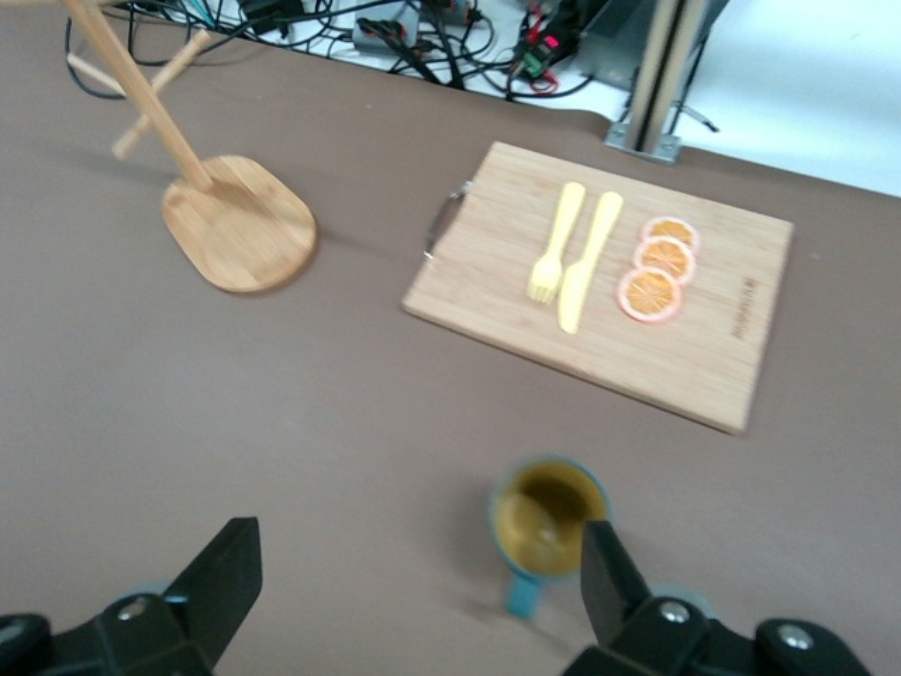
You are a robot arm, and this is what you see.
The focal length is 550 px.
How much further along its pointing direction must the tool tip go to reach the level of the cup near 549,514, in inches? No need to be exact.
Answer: Approx. 10 in
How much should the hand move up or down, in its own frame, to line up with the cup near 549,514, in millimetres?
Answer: Down by 91 mm
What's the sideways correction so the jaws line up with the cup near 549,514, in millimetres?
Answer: Right by 83 mm
